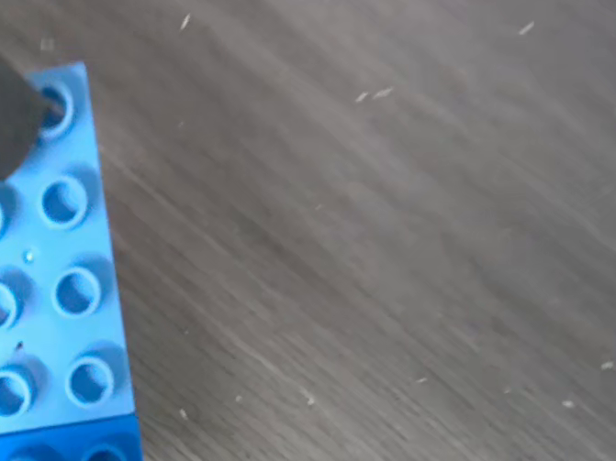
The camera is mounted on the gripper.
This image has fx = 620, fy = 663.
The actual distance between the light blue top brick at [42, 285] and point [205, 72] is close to 11 centimeters.
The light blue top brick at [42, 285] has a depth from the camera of 10 centimeters.
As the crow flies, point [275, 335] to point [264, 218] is 3 centimeters.
